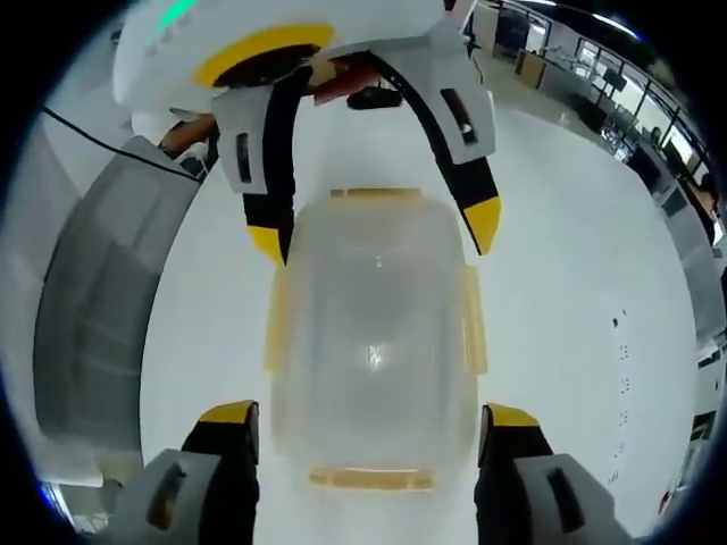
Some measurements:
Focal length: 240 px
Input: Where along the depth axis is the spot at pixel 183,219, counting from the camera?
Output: Approx. 26.8 centimeters
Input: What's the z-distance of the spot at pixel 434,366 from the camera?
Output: Approx. 17.8 centimeters
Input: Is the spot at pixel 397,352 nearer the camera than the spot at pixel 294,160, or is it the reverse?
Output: The spot at pixel 397,352
